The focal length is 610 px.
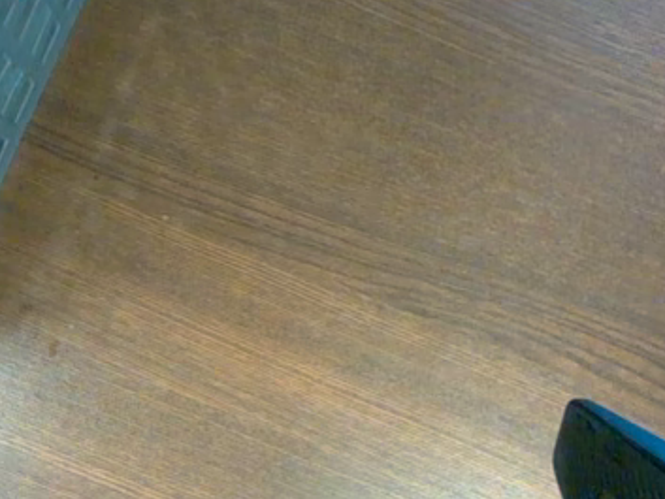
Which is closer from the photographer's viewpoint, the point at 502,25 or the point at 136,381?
the point at 136,381

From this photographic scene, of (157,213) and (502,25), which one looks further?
(502,25)

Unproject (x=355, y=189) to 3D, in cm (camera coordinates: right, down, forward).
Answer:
(1.3, -3.9, 39.4)

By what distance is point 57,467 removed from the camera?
0.369 m

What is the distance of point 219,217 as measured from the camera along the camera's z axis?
384mm

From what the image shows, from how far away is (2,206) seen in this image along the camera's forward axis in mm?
368

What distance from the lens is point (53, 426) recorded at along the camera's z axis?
36.9cm

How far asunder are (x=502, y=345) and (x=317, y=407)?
12.2 centimetres

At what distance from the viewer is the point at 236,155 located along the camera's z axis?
387 mm

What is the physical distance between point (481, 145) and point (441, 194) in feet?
0.135

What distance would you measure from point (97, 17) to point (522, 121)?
28.5 centimetres

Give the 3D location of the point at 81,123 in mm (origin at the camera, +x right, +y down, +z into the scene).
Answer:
(-162, -81, 376)

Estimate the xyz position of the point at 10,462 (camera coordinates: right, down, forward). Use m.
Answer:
(-0.201, 0.133, 0.365)

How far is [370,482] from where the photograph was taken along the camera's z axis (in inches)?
15.34

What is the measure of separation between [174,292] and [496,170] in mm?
220

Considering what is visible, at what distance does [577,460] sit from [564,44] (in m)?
0.374

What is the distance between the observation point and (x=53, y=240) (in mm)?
372

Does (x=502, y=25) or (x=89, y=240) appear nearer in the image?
(x=89, y=240)

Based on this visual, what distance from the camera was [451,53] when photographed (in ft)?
1.325

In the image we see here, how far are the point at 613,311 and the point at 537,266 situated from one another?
0.055 m

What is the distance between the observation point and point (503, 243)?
0.403 metres
